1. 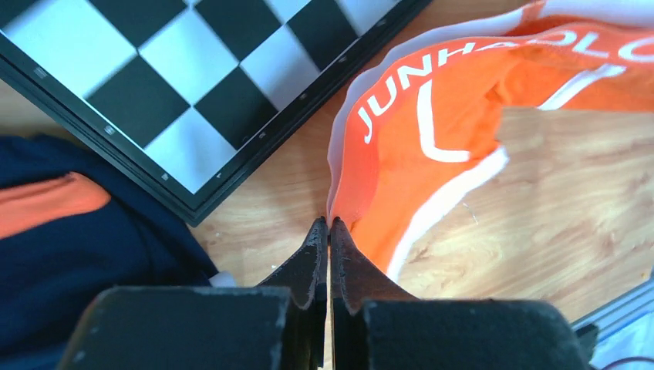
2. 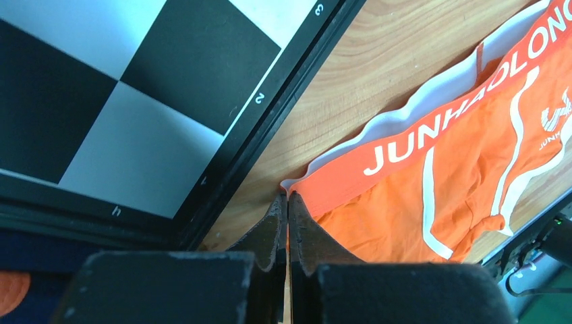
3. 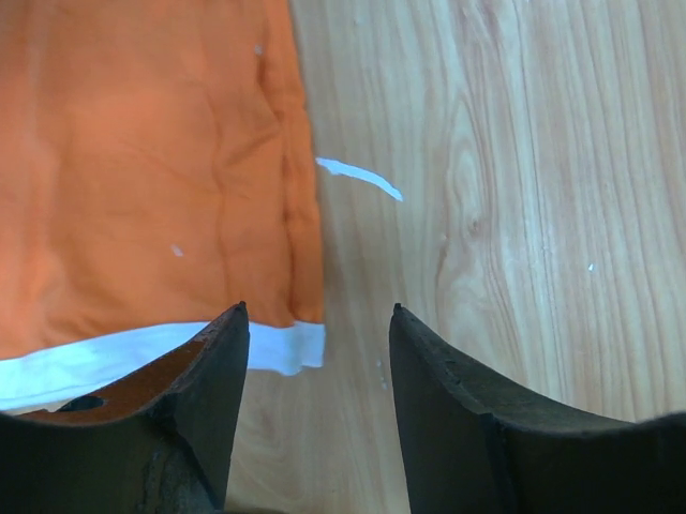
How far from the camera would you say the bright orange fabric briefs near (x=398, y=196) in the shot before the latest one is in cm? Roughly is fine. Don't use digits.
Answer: twenty centimetres
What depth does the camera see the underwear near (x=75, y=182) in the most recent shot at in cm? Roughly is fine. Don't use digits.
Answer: eighteen centimetres
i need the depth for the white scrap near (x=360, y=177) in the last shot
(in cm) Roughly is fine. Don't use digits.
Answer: seventeen centimetres
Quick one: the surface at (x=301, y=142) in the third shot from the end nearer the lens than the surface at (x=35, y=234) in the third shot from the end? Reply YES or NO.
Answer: NO
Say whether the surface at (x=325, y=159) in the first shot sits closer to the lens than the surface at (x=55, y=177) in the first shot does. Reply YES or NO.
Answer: NO
